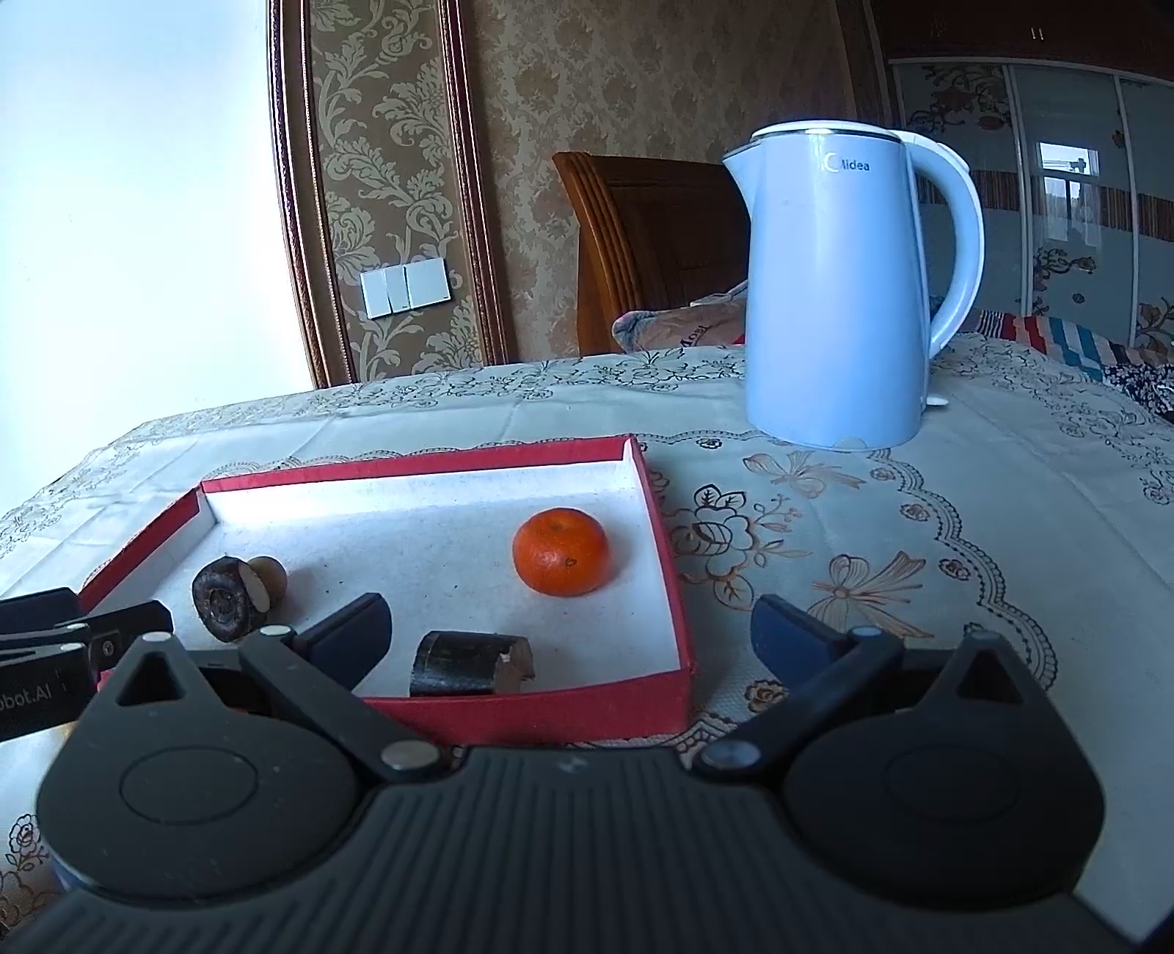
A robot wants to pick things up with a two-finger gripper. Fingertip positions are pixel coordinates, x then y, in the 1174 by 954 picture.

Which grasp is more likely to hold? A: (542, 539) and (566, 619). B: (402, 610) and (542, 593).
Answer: A

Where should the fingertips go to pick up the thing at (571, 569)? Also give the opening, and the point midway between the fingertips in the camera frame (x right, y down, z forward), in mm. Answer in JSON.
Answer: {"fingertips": [[495, 583], [632, 562]], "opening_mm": 65, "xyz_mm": [-3, 51, 251]}

